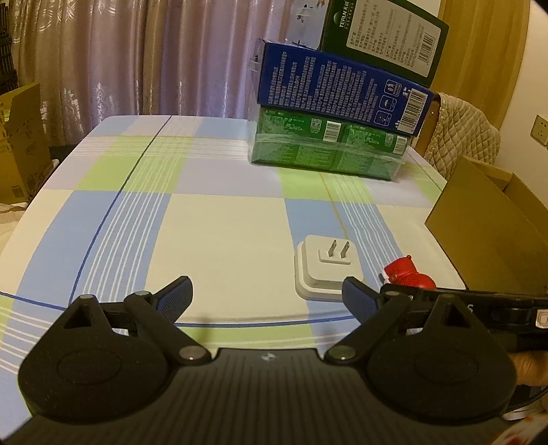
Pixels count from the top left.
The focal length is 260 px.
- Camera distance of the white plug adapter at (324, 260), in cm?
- 22.6 cm
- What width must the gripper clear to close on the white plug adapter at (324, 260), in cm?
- 6.4 cm
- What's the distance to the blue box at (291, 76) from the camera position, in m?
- 0.301 m
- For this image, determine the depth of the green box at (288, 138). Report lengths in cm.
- 36.1 cm
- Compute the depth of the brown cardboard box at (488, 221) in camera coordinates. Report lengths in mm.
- 231 mm
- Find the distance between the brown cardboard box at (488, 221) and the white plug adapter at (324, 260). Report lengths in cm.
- 22.6 cm
